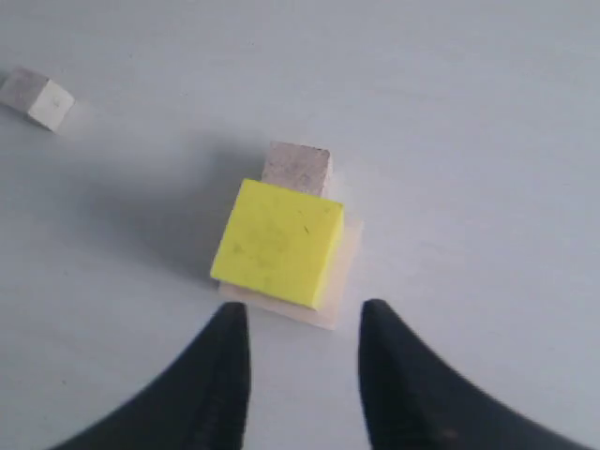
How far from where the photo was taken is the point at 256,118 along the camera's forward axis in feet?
1.418

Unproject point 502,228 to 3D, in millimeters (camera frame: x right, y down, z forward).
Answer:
(167, 17, 380)

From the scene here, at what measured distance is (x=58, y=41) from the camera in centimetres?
48.1

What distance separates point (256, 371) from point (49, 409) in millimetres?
385

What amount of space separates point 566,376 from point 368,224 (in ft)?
0.605

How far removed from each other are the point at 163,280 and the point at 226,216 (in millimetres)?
77

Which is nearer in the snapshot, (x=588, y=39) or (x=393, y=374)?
(x=393, y=374)

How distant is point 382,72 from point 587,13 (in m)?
0.190

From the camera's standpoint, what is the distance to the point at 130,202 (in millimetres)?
424

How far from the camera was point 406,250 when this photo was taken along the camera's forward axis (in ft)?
1.260

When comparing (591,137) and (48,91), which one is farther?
(48,91)

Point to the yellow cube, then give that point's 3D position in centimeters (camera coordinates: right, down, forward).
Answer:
(278, 242), at (-1.1, 2.0, 25.5)

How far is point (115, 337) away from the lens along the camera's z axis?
39.3 cm

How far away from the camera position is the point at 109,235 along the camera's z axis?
41.7cm

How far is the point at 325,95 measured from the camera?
43.0 centimetres

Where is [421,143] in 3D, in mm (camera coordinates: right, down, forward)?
(108, -55, 407)

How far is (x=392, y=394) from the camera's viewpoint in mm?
74
